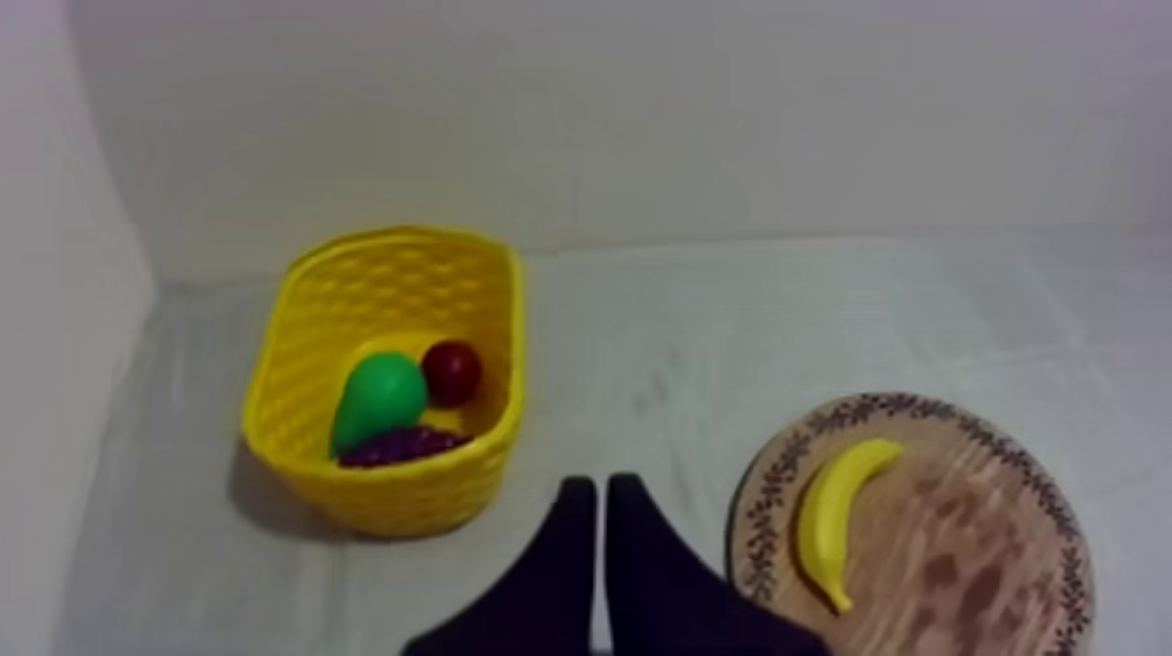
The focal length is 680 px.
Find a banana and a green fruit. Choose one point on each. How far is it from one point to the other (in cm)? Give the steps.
Banana: at (869, 459), depth ≈ 49.4 cm
Green fruit: at (384, 395), depth ≈ 50.0 cm
Gap across the image ≈ 38.1 cm
Depth gap = 50.0 - 49.4 = 0.6 cm
Distance = √(gap across the image² + depth gap²) = √(38.1² + 0.6²) = 38.1 cm
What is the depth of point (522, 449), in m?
0.538
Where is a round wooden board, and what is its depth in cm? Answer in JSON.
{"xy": [967, 560], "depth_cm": 43.4}
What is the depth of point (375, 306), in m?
0.574
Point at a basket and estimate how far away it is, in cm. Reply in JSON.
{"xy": [400, 288], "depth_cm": 57.5}
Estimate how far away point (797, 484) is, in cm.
49.6
